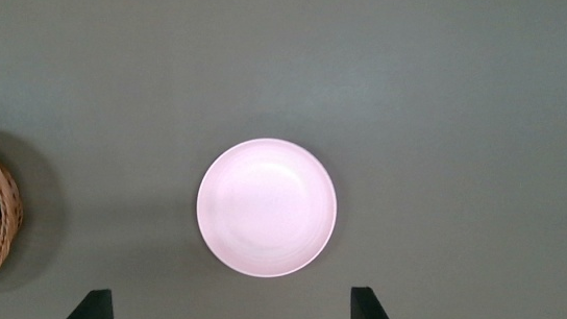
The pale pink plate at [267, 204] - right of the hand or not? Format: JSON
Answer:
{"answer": true}
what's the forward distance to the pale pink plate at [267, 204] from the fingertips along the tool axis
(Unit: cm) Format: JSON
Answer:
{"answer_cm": 41.7}
